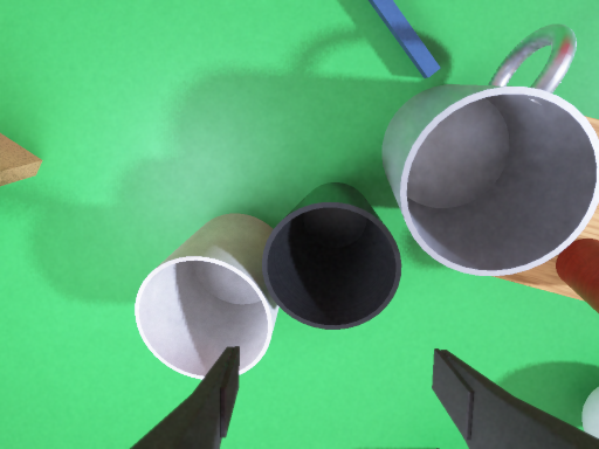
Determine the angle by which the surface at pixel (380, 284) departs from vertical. 7 deg.
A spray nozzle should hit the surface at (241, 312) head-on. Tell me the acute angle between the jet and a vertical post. 88 deg.
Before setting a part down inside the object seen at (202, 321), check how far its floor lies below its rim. 3.5 in.
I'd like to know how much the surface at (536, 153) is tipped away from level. 90 deg.
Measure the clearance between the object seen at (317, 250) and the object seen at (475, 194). 0.4 in.
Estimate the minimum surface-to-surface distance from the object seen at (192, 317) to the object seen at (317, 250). 0.2 in.
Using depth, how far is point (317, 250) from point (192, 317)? 4.2 in.
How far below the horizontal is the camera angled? 71 deg.
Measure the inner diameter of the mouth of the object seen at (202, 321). 3.2 in.
